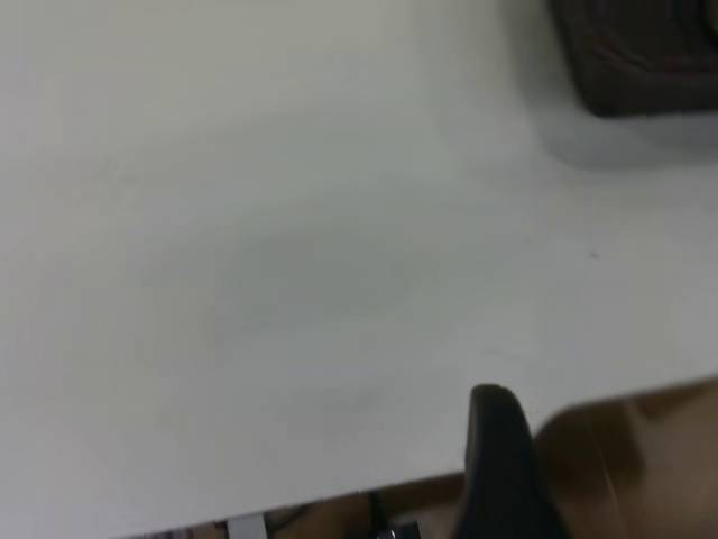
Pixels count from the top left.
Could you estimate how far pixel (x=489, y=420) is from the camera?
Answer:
111 millimetres.
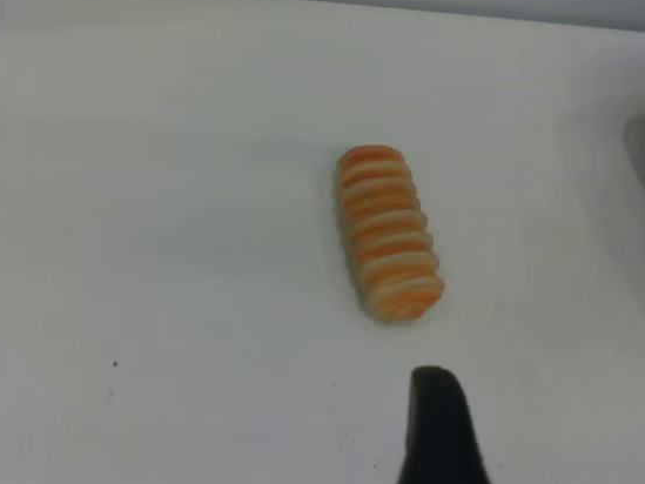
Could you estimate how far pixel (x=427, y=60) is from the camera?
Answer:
672 millimetres.
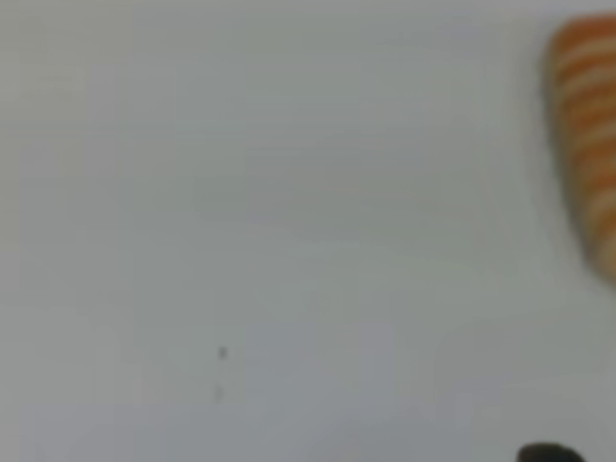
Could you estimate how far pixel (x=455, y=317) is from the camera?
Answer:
514 millimetres.
